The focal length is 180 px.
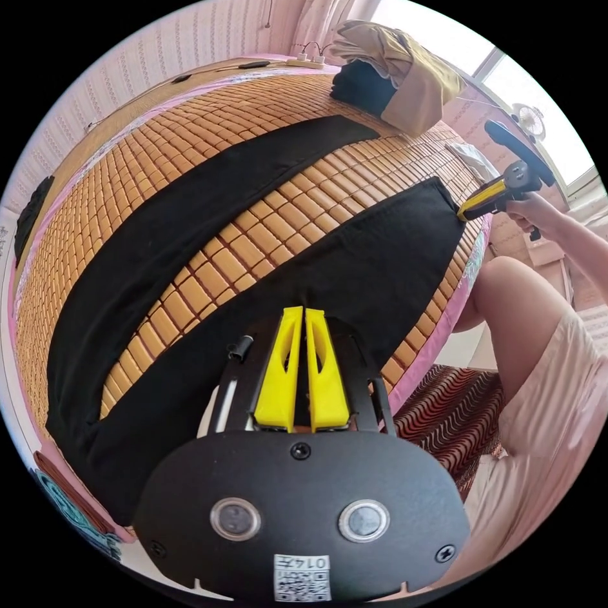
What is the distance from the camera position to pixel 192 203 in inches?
7.92

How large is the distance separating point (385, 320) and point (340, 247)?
10.2 cm

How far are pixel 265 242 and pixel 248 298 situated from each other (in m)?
0.07

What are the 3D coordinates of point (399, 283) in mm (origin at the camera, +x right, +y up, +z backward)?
(120, 26, -210)

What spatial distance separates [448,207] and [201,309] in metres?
0.46

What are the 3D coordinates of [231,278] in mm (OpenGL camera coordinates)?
(-81, 29, -193)

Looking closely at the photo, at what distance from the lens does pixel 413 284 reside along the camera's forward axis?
8.40 inches

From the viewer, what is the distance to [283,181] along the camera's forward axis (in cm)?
22.5

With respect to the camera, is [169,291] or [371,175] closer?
[169,291]

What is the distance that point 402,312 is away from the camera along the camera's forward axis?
0.669ft

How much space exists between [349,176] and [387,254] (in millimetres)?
145

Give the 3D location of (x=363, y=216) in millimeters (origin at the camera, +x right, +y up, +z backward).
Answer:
(80, 119, -224)

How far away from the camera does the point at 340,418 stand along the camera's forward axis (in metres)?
0.06

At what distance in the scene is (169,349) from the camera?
16.8 cm

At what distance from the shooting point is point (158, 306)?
174 millimetres

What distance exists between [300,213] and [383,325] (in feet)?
0.57

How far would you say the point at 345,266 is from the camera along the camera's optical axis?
0.20 metres

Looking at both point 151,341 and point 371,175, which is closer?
point 151,341

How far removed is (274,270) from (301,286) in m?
0.04

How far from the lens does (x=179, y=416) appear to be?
0.512 feet
